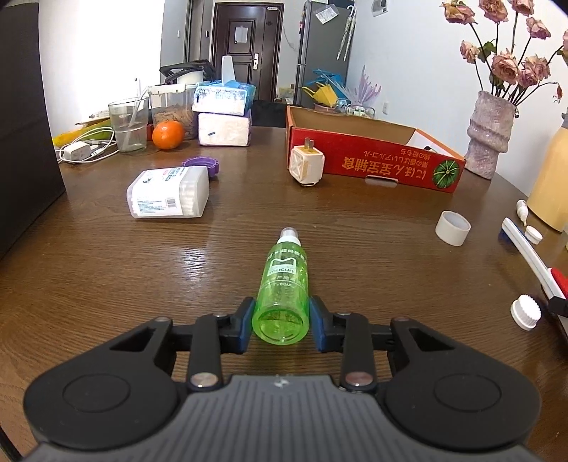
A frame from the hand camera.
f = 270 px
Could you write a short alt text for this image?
A black gripper reaches over a dark wooden table holding a green bottle, a red box and a vase of pink flowers.

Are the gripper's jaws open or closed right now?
Open, with a gap between them

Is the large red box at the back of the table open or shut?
The red box is open at the top.

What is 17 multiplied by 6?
17 multiplied by 6 is 102.

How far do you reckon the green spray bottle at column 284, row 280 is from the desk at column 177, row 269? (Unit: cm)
11.6 cm

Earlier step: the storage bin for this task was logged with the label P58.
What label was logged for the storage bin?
P58

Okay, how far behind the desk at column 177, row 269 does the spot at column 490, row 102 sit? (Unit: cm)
25.3 cm

